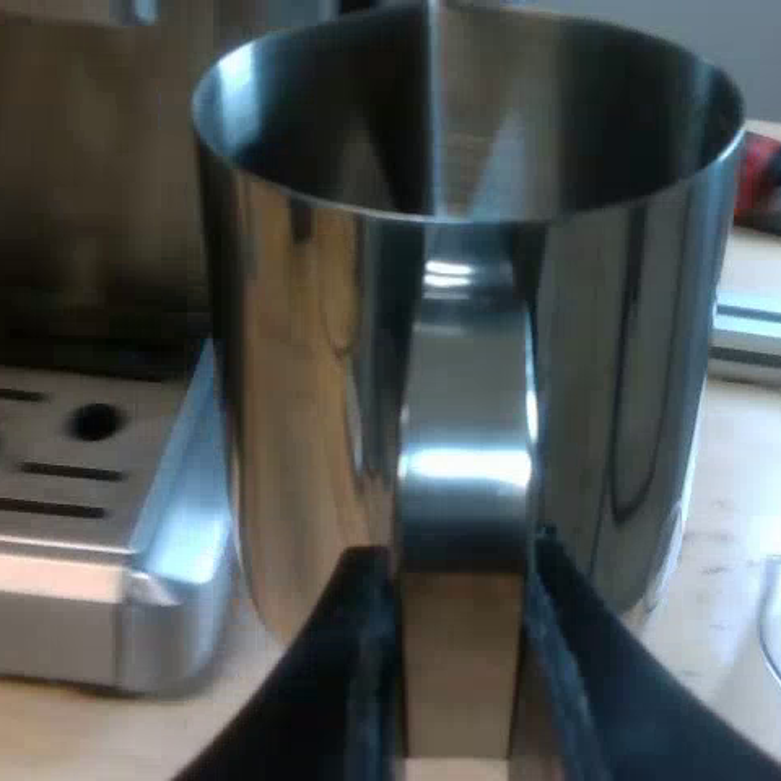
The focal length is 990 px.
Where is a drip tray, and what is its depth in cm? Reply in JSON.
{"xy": [69, 529], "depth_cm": 31.3}
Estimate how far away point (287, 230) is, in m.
0.123
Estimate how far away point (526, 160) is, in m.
0.188
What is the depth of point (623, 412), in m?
0.139
